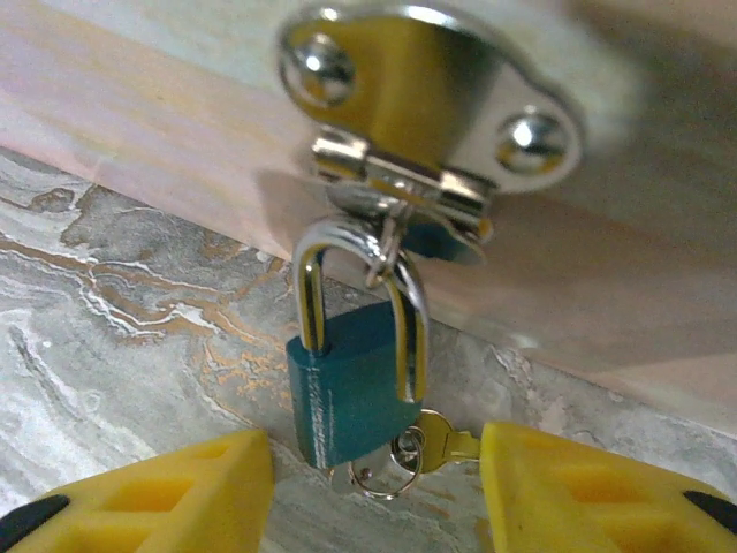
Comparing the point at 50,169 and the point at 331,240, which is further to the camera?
the point at 50,169

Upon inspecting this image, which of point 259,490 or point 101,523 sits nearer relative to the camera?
point 101,523

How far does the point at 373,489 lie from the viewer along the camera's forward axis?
0.311ft

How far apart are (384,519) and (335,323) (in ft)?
0.146

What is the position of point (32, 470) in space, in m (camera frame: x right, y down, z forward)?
(-0.070, 0.040, 0.092)

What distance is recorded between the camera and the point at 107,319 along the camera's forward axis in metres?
0.102

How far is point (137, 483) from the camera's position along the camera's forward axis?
2.79 inches

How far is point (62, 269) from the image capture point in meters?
0.105

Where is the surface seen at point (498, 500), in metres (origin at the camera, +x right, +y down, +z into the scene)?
(0.024, 0.042, 0.084)

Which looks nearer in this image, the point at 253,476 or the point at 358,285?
the point at 253,476

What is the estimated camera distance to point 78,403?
0.316 feet

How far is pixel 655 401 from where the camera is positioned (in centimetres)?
9.9

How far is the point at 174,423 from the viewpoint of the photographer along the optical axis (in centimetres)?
9.6

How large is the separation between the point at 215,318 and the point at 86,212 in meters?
0.042

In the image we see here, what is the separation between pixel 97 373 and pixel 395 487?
0.070 m

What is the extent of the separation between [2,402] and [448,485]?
0.097 meters

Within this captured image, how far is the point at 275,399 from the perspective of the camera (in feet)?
0.325

